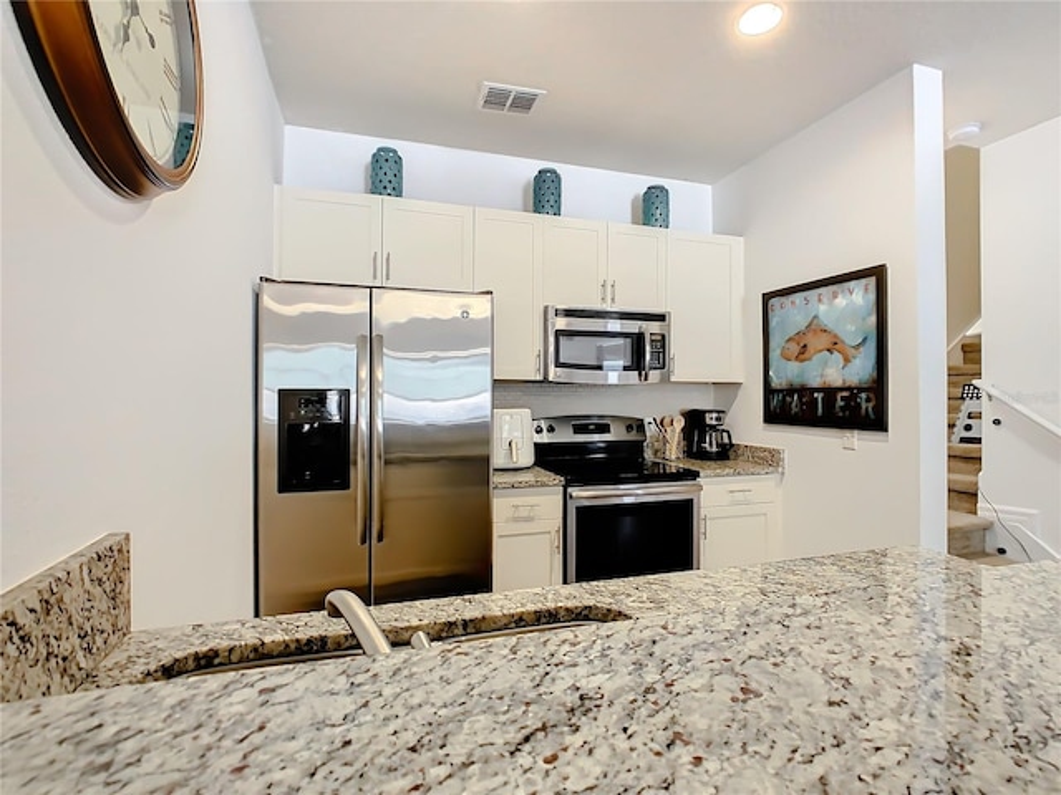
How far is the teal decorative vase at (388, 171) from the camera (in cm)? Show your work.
Endpoints: (385, 146), (385, 196)
Real span ~ 25.2 cm
Apparent span = 196 - 146 = 50 px
Focal length ~ 550 px
Depth = focal length * real span / apparent span = 550 * 25.2 / 50 = 277.2 cm
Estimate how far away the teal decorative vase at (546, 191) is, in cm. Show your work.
Endpoints: (547, 167), (547, 215)
Real span ~ 26.1 cm
Apparent span = 215 - 167 = 48 px
Depth = focal length * real span / apparent span = 550 * 26.1 / 48 = 299.1 cm
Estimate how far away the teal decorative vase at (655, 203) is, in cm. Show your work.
Endpoints: (655, 184), (655, 227)
Real span ~ 25.5 cm
Apparent span = 227 - 184 = 43 px
Depth = focal length * real span / apparent span = 550 * 25.5 / 43 = 326.2 cm
